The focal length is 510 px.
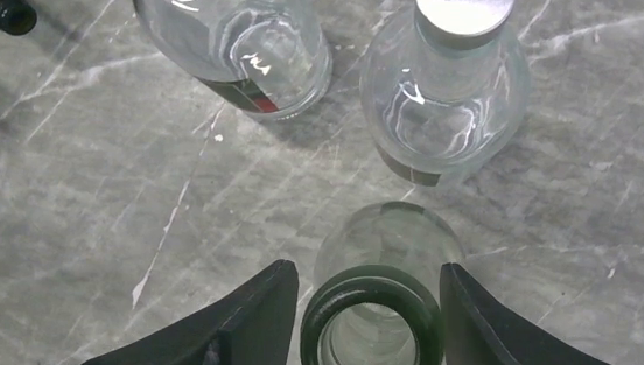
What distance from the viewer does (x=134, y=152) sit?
1.441 feet

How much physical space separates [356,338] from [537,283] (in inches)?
12.49

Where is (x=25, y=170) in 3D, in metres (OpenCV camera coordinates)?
(-0.245, -0.009, 0.453)

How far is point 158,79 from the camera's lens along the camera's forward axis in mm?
442

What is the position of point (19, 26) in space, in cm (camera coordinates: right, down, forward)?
(-22.4, -11.6, 41.2)

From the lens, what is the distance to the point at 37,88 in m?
0.459

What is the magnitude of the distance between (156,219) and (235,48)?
0.197 meters

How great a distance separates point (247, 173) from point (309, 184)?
2.03 inches

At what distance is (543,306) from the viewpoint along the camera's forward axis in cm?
37.2

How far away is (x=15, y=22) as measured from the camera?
0.408 meters

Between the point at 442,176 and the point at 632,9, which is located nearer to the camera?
the point at 442,176

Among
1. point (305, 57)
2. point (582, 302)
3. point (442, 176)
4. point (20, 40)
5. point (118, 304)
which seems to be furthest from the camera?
point (20, 40)

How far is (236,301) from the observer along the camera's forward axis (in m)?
0.107

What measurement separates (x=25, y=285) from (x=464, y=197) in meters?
0.367

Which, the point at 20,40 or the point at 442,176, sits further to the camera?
the point at 20,40

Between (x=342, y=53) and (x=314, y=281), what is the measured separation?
0.186m

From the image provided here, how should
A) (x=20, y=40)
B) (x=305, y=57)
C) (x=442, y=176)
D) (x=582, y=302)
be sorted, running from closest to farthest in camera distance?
(x=442, y=176)
(x=305, y=57)
(x=582, y=302)
(x=20, y=40)

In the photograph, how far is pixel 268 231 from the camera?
414mm

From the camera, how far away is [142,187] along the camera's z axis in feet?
1.427

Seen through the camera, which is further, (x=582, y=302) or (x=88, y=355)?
(x=88, y=355)

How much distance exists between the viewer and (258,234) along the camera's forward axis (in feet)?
1.362

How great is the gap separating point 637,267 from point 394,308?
352 millimetres

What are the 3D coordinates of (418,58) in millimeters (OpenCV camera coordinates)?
(42, -53, 216)
